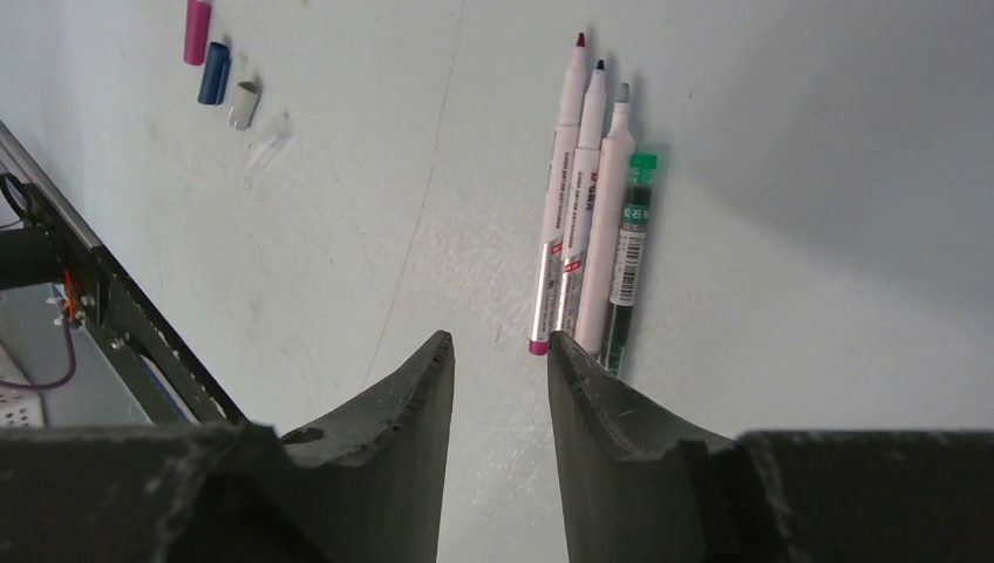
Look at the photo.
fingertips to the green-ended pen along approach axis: 5.2 centimetres
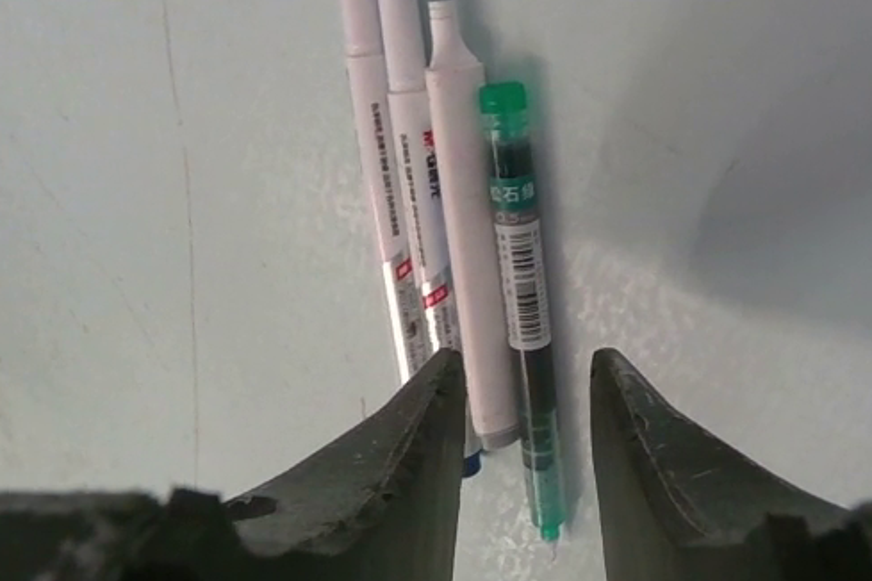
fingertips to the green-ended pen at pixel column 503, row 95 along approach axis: 4.6 centimetres
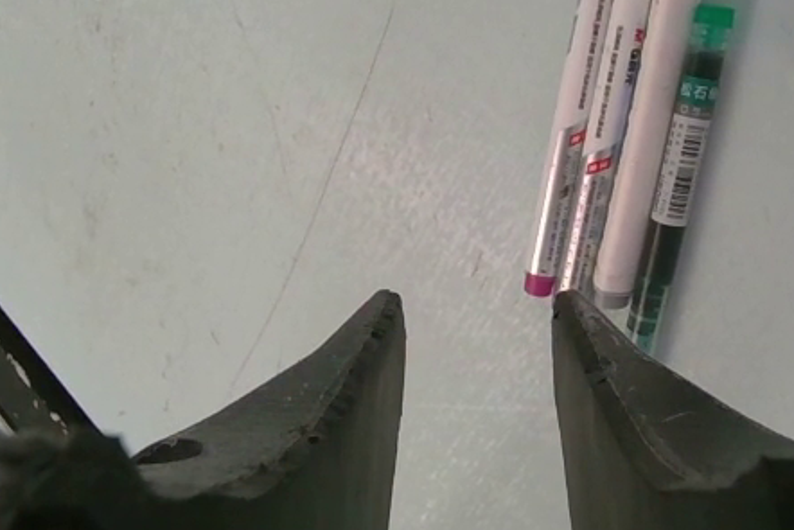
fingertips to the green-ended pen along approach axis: 8.4 centimetres
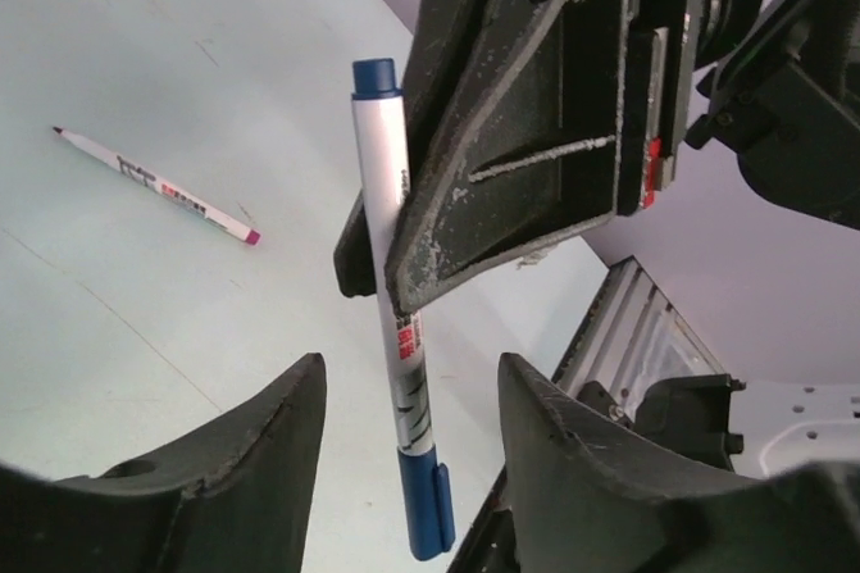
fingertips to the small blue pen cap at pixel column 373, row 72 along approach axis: 2.5 centimetres
